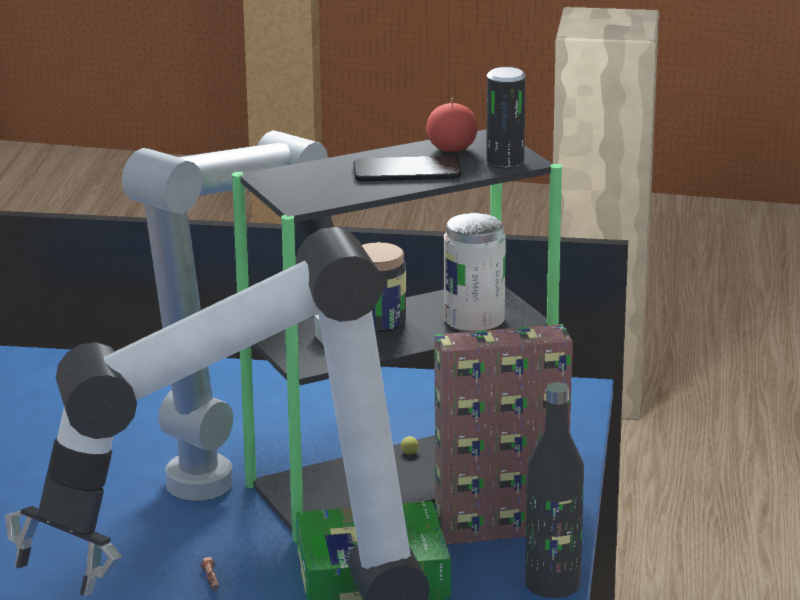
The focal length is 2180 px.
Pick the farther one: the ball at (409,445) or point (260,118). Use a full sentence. Of the ball at (409,445) and point (260,118), the more remote from the camera is point (260,118).
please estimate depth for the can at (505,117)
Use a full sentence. The depth of the can at (505,117) is 10 ft.
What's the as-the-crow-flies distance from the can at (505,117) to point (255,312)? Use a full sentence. Measured in 3D, the distance from the can at (505,117) to point (255,312) is 2 ft.
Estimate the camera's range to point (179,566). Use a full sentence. From the viewpoint of this photo, point (179,566) is 10 ft away.
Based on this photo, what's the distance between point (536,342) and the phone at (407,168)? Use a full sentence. distance from point (536,342) to the phone at (407,168) is roughly 1 ft
